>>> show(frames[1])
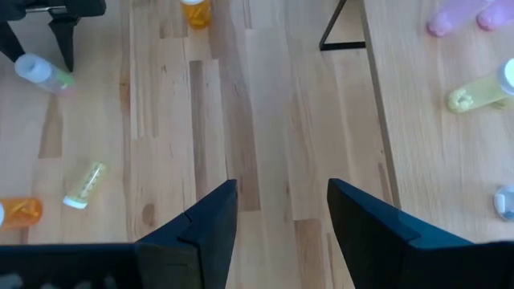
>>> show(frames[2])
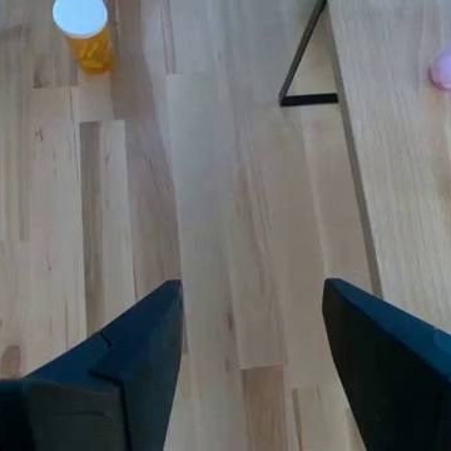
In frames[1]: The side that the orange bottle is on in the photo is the left.
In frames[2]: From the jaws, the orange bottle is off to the left as seen in the photo.
